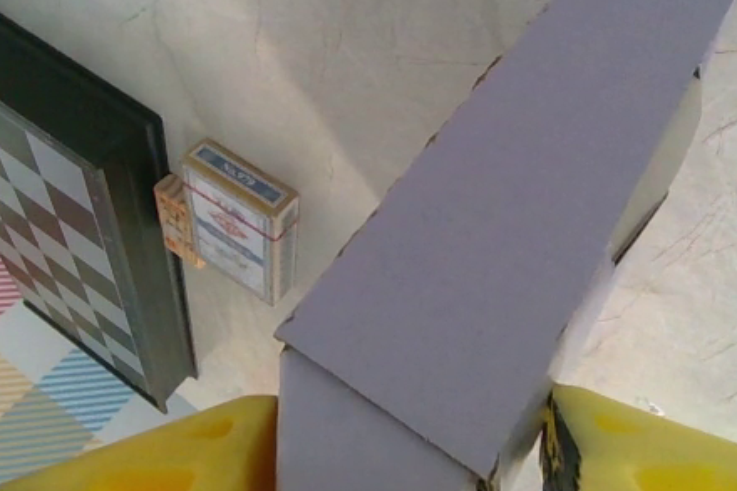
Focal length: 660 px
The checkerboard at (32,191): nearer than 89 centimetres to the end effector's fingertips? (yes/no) yes
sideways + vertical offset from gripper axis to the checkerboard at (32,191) left by 22.6 centimetres, down by 11.1 centimetres
